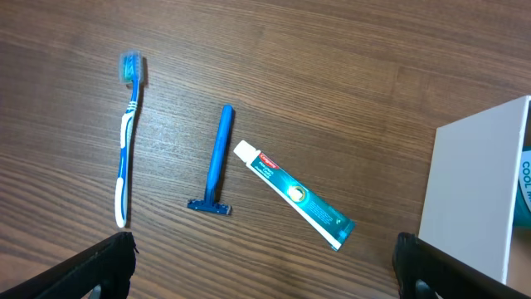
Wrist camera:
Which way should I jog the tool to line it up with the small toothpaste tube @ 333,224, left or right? Right
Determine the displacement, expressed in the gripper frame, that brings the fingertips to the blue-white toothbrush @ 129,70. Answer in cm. Left 14.7 cm, up 2.2 cm, forward 22.8 cm
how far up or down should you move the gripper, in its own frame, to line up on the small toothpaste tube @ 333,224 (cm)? Down 11.3 cm
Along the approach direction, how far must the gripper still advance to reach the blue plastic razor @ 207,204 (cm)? Around 14.5 cm
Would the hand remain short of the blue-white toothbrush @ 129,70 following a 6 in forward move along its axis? Yes
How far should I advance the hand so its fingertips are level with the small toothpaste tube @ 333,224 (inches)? Around 5.4 in
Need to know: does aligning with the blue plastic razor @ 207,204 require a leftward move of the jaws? Yes
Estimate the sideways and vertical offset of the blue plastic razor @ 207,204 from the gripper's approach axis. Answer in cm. Left 5.7 cm, down 9.4 cm
